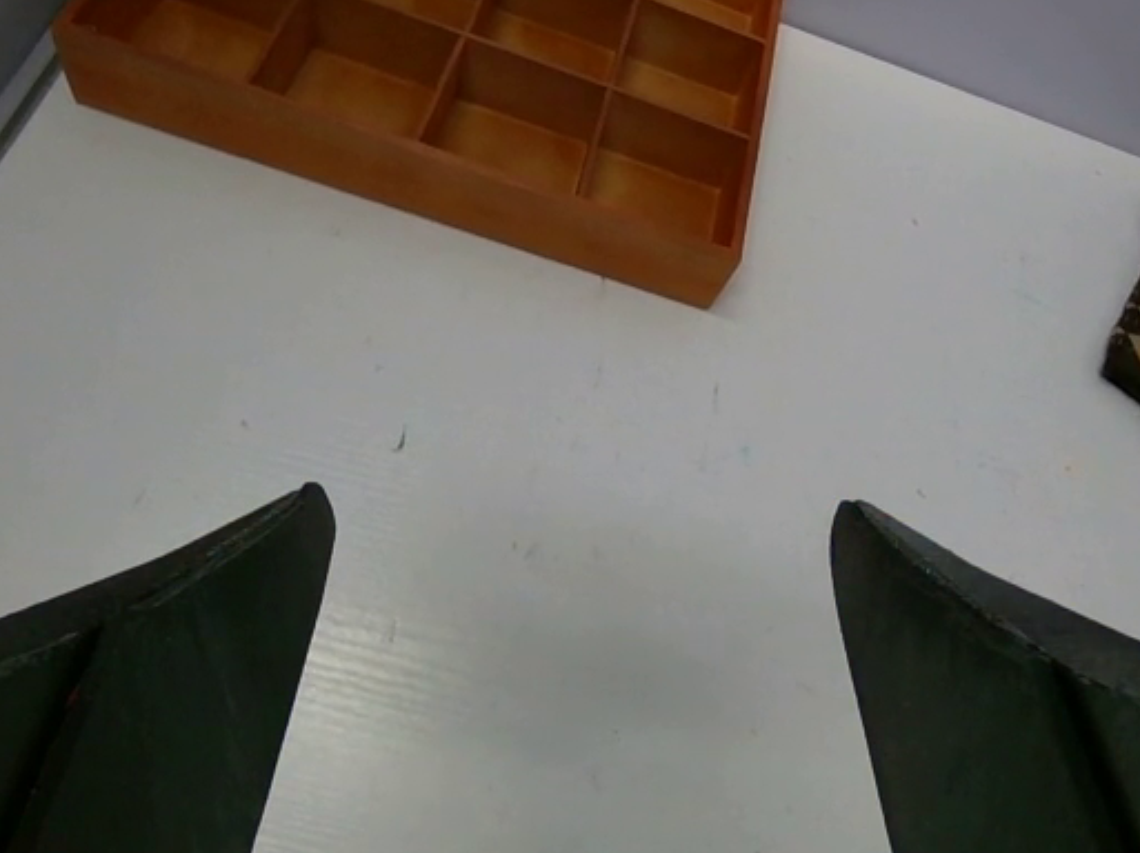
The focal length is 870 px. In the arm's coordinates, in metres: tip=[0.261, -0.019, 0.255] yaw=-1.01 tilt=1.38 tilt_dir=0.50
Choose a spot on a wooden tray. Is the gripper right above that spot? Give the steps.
Wooden tray: at (521, 61)
Going straight down, the gripper lands at: (432, 722)
Gap right in the image ~ 0.007 m
Gap up in the image ~ 0.336 m
Image right, in the arm's axes = (cos(yaw), sin(yaw)) = (cos(-1.01), sin(-1.01)) = (0.532, -0.847)
Image up, in the arm's axes = (-sin(yaw), cos(yaw)) = (0.847, 0.532)
Move = gap right * image right + gap up * image up = 0.007 * (0.532, -0.847) + 0.336 * (0.847, 0.532) = (0.288, 0.173) m
New position = tip + move = (0.261, -0.019) + (0.288, 0.173) = (0.549, 0.154) m
Distance to move = sqrt(0.288**2 + 0.173**2) = 0.336 m
Lined up (within 0.02 m)? 0.336 >= 0.02, so no
